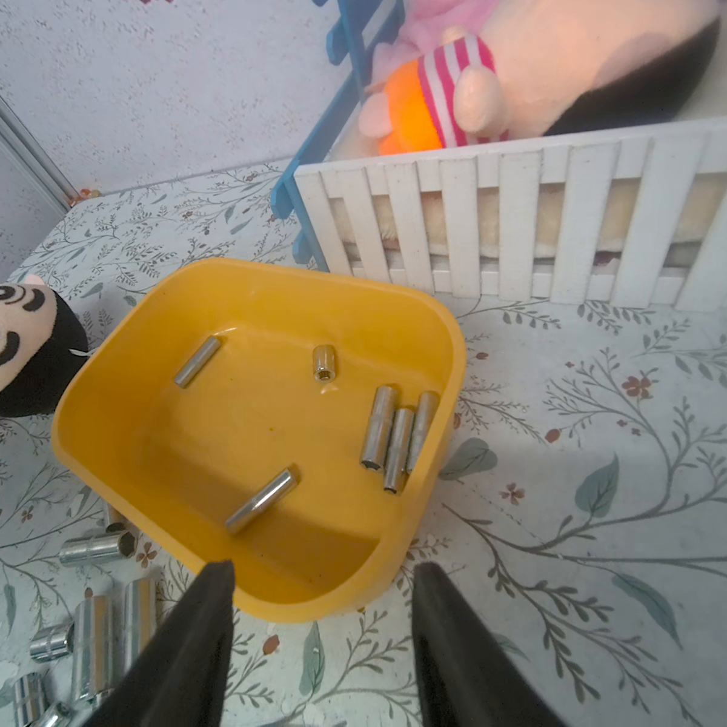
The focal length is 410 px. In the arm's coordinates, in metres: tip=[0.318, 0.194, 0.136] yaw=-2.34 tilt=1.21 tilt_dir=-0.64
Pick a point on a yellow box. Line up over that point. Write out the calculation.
Yellow box: at (173, 450)
Going straight down, the gripper lands at: (414, 662)
Offset right in the image ≈ -0.157 m
Offset up in the image ≈ 0.125 m
Image right, in the arm's axes = (cos(yaw), sin(yaw)) = (cos(-2.34), sin(-2.34)) = (-0.696, -0.718)
Image up, in the arm's axes = (-sin(yaw), cos(yaw)) = (0.718, -0.696)
Move = offset right × image right + offset up × image up = -0.157 × (-0.696, -0.718) + 0.125 × (0.718, -0.696) = (0.199, 0.026) m
Target = tip + move = (0.318, 0.194) + (0.199, 0.026) = (0.517, 0.220) m
Distance to move = √(0.199² + 0.026²) = 0.201 m
Lined up already (within 0.02 m)? 0.201 ≥ 0.02, so no
